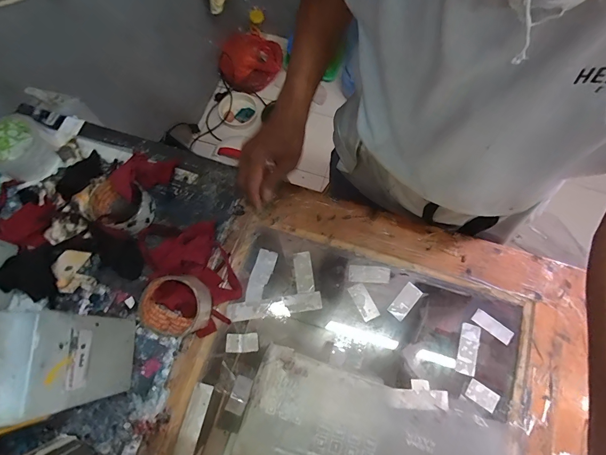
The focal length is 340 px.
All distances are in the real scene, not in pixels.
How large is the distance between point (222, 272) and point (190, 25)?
4.722ft

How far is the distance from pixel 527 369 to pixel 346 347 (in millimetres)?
253

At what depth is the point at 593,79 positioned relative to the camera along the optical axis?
0.211 meters

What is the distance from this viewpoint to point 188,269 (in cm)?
49.2

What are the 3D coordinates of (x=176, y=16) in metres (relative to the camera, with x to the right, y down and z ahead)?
(-0.538, -0.893, 1.424)

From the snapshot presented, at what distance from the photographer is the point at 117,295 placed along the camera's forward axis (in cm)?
49.8

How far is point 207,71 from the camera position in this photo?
1682 millimetres

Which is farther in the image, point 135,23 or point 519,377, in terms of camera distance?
point 135,23

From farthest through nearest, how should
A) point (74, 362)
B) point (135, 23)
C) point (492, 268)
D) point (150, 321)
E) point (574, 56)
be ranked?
point (135, 23)
point (492, 268)
point (150, 321)
point (74, 362)
point (574, 56)

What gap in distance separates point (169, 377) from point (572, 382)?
558 mm

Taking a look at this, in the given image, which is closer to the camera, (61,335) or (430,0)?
(430,0)

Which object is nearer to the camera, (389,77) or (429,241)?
(389,77)

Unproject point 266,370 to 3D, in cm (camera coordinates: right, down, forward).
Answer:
(-5.1, 20.1, 47.1)

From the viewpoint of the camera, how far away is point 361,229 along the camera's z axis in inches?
21.07

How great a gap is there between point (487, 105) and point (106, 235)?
1.712ft

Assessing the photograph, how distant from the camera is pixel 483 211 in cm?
39.6

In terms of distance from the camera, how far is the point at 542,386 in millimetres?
462

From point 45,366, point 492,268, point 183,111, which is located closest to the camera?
point 45,366

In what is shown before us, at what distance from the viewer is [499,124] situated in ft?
0.897

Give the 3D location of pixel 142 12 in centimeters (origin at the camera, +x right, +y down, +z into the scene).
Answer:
(-61.4, -82.0, 128.1)

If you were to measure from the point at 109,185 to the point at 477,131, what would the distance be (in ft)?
1.657

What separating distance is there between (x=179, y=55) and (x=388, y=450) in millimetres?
1660

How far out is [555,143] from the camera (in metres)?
0.266
